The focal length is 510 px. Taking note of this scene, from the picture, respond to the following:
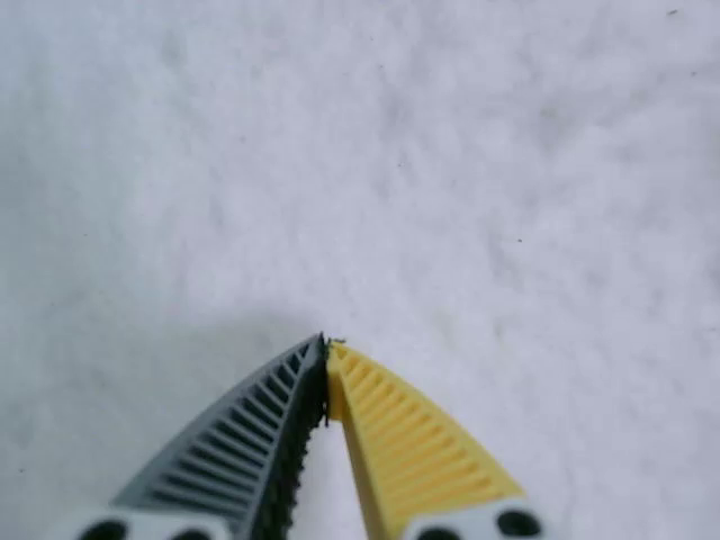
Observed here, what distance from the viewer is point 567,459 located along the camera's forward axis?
0.133m

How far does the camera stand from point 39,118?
0.149 m

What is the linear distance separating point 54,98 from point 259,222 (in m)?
0.072

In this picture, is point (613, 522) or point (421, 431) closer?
point (421, 431)

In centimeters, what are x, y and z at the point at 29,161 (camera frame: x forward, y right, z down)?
(14.8, -9.6, -3.2)

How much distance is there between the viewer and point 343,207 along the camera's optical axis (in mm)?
143

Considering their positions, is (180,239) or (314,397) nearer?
(314,397)

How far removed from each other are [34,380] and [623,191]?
0.558 feet

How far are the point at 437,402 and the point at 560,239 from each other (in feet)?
0.184

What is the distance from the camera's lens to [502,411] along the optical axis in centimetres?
13.5

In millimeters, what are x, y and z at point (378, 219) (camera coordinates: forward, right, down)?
(143, 5, -14)

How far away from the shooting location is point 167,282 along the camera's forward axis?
0.465 ft

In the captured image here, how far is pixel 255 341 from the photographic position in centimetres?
13.9

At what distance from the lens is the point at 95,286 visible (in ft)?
0.466

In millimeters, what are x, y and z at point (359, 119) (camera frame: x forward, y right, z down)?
(146, -1, -44)

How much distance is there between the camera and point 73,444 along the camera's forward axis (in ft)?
0.448

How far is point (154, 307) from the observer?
14.1 cm

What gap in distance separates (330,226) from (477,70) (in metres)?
0.062

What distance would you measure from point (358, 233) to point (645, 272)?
79 mm
